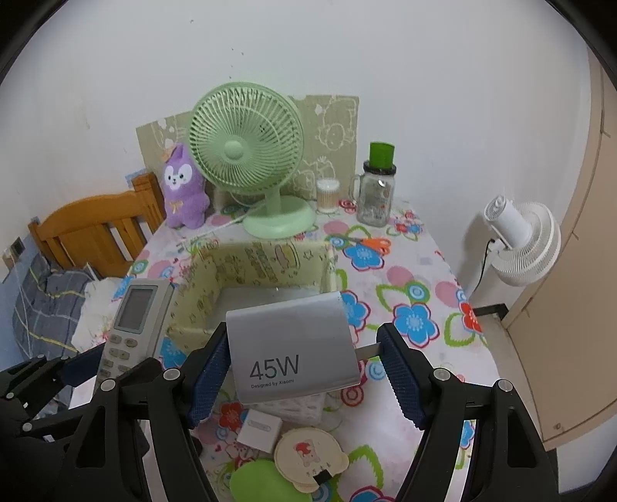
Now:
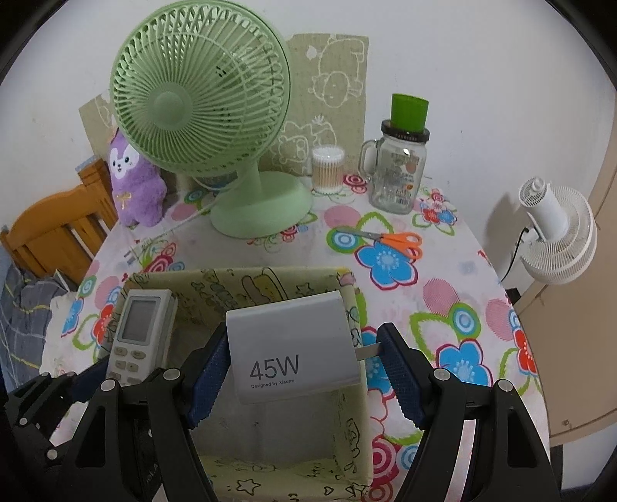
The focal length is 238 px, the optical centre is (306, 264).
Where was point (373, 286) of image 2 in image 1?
[352, 268]
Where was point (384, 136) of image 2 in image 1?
[365, 172]
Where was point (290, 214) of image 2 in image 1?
[300, 225]
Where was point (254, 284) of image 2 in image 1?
[281, 250]
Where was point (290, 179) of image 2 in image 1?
[301, 202]
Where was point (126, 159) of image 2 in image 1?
[181, 176]
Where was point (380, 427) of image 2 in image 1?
hidden
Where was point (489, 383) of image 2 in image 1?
[436, 332]
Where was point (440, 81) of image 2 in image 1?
[413, 126]
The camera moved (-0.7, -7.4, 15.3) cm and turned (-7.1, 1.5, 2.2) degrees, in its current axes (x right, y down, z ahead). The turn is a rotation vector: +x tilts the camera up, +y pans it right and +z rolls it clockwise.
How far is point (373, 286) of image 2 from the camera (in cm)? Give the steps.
Same point in image 1: (352, 268)
Lens distortion: small
With the camera's turn undone = (352, 268) rotated by (7.1, -1.5, -2.2) degrees = (345, 237)
Shift in y = 237 - 286 = -49 px
Pixels from centre = 237 - 264 = -27 px
Depth = (focal length * move down - pixels from centre * move ahead) / shift = (238 * (-7.4) - (-27) * 15.3) / (-49) = (-1761.2 - (-413.1)) / (-49) = -1348.1 / (-49) = 27.5 cm
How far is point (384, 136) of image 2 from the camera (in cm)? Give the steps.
Same point in image 1: (365, 172)
Lens distortion: too large to triangulate
Depth ≈ 29.2 cm
